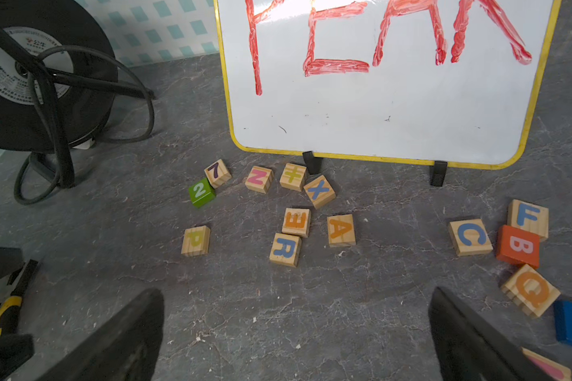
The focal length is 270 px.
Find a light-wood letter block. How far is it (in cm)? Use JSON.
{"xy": [466, 230], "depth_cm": 27.6}
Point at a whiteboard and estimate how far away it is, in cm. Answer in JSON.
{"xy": [404, 109], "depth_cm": 30.7}
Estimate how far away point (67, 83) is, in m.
0.412
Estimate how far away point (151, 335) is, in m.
0.090
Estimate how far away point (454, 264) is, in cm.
27.4
